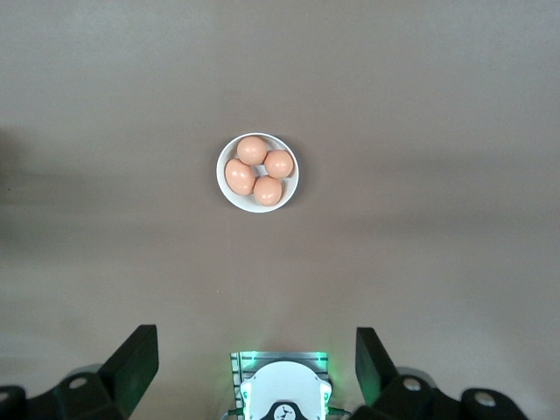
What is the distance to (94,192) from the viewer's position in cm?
55.9

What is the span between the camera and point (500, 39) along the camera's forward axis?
0.46 m

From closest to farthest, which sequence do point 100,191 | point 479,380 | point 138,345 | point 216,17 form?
point 138,345 → point 216,17 → point 100,191 → point 479,380

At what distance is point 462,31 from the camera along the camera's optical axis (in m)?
0.46

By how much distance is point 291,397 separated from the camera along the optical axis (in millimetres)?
606

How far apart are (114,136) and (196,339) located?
41.0 centimetres

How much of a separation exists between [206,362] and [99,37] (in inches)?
23.92

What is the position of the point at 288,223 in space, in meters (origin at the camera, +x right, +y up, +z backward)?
(0.010, -0.020, -0.569)

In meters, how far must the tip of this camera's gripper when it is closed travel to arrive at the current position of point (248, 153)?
0.34

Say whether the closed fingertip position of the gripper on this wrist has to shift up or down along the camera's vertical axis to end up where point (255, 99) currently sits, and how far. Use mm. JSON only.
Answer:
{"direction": "up", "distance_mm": 224}

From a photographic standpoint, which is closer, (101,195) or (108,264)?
(101,195)

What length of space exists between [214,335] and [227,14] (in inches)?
21.91

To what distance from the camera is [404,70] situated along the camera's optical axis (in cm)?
47.6

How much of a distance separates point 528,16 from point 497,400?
54.1 centimetres

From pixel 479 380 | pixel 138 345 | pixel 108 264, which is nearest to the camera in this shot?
pixel 138 345

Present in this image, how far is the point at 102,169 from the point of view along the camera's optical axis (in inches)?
21.43

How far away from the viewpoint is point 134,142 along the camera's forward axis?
0.53 m

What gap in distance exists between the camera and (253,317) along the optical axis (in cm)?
64.6

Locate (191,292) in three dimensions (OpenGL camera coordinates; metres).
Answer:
(-0.169, -0.151, -0.629)

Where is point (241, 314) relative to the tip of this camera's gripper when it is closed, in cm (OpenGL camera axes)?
(-6.6, -13.7, -48.0)

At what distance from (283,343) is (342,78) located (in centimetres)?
49.5

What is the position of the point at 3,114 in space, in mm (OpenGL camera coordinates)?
(-428, 149, -516)

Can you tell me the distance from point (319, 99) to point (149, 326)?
1.397 feet

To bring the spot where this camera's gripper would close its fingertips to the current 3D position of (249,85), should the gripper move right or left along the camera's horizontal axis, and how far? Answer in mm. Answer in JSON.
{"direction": "left", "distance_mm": 36}

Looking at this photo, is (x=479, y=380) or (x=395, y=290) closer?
(x=395, y=290)

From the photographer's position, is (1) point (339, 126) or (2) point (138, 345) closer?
(2) point (138, 345)

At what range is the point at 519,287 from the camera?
0.60 metres
